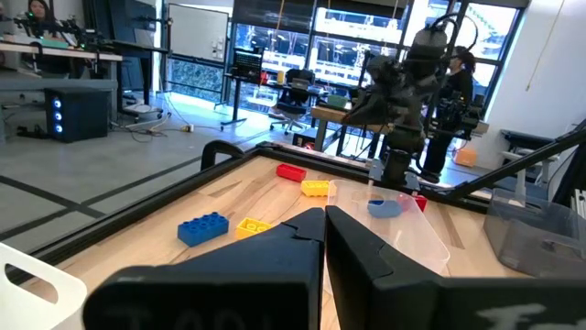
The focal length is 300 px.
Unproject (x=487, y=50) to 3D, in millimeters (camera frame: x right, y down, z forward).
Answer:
(2544, -1553, 3897)

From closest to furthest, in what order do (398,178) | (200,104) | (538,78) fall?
(398,178)
(538,78)
(200,104)

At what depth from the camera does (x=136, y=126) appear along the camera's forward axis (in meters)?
3.56

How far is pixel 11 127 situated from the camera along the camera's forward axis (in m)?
2.81

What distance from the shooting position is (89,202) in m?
1.96

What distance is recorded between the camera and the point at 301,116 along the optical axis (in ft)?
12.12

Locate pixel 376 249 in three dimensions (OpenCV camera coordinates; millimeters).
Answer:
(19, 20, 71)

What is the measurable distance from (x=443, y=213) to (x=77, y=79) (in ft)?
12.06

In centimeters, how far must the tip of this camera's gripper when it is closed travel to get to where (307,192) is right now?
51.8

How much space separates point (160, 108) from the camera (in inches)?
158.73

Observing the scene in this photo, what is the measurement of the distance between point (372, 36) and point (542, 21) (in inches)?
78.05

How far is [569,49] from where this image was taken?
3449 millimetres

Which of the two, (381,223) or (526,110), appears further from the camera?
(526,110)

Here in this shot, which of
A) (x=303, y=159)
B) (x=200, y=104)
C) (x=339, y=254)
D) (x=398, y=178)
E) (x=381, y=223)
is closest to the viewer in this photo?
(x=339, y=254)

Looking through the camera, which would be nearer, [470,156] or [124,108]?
[124,108]

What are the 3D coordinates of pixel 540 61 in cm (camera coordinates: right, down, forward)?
(297.9, -129.0, 357.1)

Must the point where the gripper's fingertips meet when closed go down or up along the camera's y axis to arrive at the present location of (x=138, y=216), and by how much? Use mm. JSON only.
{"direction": "down", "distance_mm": 53}

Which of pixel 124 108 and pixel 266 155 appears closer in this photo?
pixel 266 155

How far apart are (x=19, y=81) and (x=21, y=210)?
4.870ft

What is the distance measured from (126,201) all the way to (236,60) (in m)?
2.71

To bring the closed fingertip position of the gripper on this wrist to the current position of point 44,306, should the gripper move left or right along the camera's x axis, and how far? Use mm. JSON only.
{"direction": "left", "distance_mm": 210}

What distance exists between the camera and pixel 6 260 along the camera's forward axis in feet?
0.74

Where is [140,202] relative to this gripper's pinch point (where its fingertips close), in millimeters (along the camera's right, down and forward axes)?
(-248, 33, 342)

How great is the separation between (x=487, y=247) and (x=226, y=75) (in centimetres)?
415.2

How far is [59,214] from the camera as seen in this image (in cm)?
178.2

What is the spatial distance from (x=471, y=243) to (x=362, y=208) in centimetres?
20.9

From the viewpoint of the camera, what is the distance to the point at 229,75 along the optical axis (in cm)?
417.7
